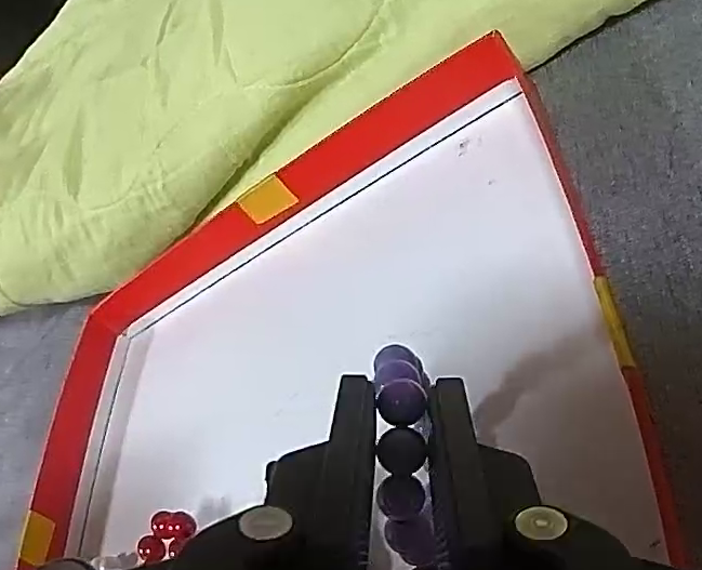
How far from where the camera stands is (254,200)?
295 mm

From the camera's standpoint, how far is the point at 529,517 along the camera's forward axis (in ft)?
0.25

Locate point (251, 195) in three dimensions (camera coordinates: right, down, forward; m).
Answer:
(-0.045, -0.040, 0.294)

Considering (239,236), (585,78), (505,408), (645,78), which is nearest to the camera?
(505,408)

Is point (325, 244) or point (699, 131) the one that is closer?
point (699, 131)

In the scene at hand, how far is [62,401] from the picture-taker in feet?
1.04

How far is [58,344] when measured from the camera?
1.427ft

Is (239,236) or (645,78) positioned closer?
(645,78)

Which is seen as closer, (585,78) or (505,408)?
(505,408)

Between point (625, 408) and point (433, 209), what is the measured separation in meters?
0.12

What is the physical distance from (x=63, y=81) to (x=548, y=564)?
52.4 centimetres

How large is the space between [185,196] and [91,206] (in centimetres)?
6.5

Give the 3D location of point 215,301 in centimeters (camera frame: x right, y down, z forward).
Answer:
(-6.5, 0.8, 31.5)

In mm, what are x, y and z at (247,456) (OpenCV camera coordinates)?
(-38, 63, 237)

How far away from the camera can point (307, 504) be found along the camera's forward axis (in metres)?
0.09

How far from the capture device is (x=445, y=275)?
22.1 cm

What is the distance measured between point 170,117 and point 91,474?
191 mm

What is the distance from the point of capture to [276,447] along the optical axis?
22.8 cm

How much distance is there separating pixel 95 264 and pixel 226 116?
5.05 inches

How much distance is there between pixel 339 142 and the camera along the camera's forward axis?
0.888ft

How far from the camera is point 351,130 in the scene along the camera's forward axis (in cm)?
26.6

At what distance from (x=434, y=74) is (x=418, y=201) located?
5.0 cm

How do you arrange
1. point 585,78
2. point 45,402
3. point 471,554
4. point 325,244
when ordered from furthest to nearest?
point 45,402 → point 325,244 → point 585,78 → point 471,554
